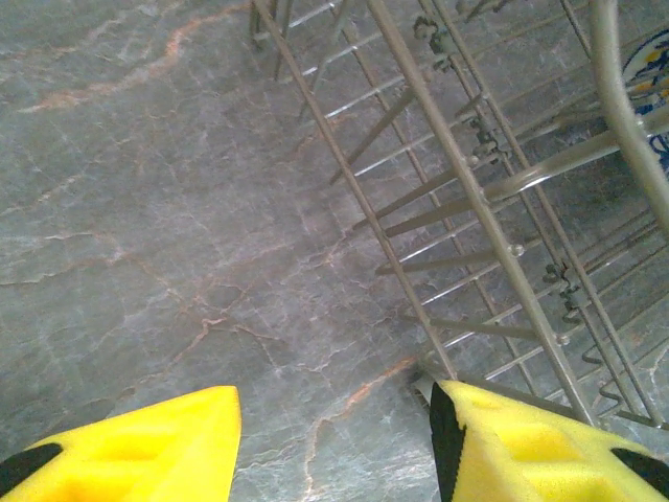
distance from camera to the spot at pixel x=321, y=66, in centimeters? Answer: 27.8
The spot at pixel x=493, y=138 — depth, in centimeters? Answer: 30.4
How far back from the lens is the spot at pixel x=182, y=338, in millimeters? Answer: 248
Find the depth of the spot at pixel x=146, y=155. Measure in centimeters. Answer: 25.6
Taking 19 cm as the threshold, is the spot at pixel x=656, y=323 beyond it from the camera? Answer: yes
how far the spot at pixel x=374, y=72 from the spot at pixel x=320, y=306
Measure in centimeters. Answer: 17.2
